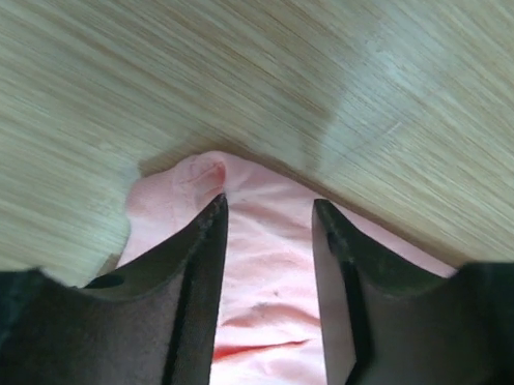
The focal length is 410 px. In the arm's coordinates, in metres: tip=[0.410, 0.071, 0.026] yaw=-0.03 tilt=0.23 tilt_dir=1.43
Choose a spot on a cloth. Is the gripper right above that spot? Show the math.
Cloth: at (267, 342)
Going straight down, the gripper lands at: (272, 180)
Gap right in the image ≈ -0.003 m
Gap up in the image ≈ -0.110 m
Image right, in the arm's axes = (cos(yaw), sin(yaw)) = (cos(-0.03), sin(-0.03)) = (1.000, -0.030)
Image up, in the arm's axes = (-sin(yaw), cos(yaw)) = (0.030, 1.000)
Move = gap right * image right + gap up * image up = -0.003 * (1.000, -0.030) + (-0.110) * (0.030, 1.000) = (-0.006, -0.110) m
Target = tip + move = (0.410, 0.071) + (-0.006, -0.110) = (0.404, -0.039) m
Distance to move = sqrt((-0.006)^2 + (-0.110)^2) = 0.110 m
Lined up (within 0.02 m)? 0.110 >= 0.02, so no
